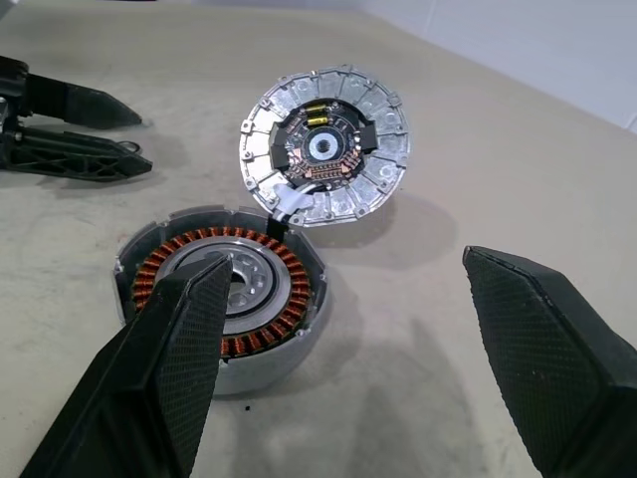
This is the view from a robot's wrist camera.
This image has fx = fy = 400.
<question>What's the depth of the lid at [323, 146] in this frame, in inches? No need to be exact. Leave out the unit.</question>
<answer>8</answer>
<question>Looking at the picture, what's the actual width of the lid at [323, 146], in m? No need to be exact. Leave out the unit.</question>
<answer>0.09</answer>
